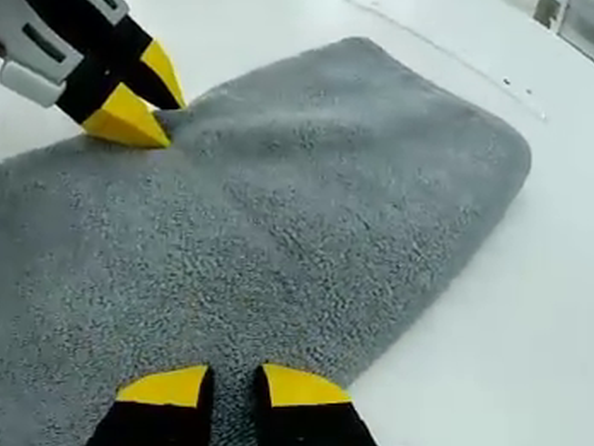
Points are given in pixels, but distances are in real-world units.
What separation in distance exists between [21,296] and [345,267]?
137 millimetres

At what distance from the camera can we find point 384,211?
0.171 meters

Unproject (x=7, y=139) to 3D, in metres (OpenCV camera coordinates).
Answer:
(-0.194, -0.057, 0.183)

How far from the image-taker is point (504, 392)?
13.8 cm

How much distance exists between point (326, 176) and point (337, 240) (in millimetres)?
37

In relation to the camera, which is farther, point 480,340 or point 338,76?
point 338,76

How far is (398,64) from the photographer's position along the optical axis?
0.275 meters

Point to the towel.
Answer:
(222,219)

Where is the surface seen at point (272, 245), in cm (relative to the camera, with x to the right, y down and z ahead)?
(-1.0, 0.9, 15.2)

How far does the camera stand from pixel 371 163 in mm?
190

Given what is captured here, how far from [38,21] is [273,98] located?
14.4cm

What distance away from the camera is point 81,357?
108 millimetres

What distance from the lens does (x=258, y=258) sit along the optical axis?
147 millimetres

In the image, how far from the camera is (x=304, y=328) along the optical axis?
134 mm

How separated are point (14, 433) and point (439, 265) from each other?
19.1cm

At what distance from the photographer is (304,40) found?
0.304 metres

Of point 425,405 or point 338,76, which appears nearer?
point 425,405

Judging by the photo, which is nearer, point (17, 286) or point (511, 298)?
point (17, 286)
